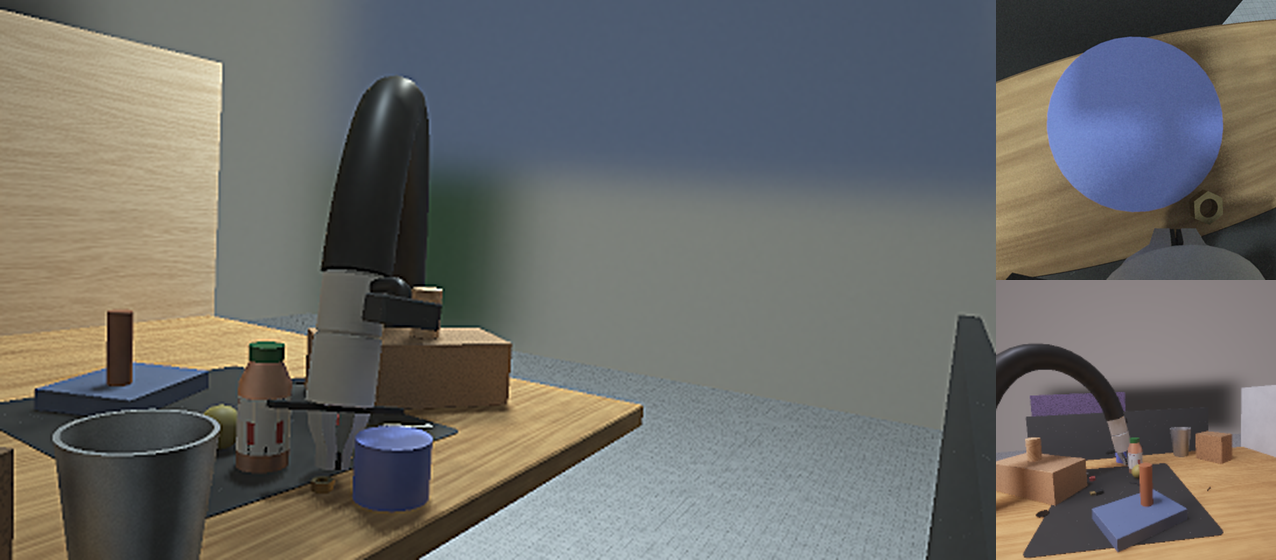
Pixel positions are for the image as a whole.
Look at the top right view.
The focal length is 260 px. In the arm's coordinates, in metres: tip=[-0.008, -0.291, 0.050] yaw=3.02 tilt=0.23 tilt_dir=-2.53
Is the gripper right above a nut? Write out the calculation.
Nut: pixel (1214, 209)
Going straight down, the gripper lands at: (1170, 240)
Error right in the image ~ 0.024 m
Error up in the image ~ 0.018 m
Image right, in the arm's axes = (cos(yaw), sin(yaw)) = (cos(3.02), sin(3.02)) = (-0.993, 0.121)
Image up, in the arm's axes = (-sin(yaw), cos(yaw)) = (-0.121, -0.993)
Move = error right * image right + error up * image up = 0.024 * (-0.993, 0.121) + 0.018 * (-0.121, -0.993) = (-0.026, -0.015) m
Target = tip + move = (-0.008, -0.291) + (-0.026, -0.015) = (-0.034, -0.306) m
Distance to move = sqrt((-0.026)**2 + (-0.015)**2) = 0.030 m
Lined up (within 0.02 m)? 0.030 >= 0.02, so no
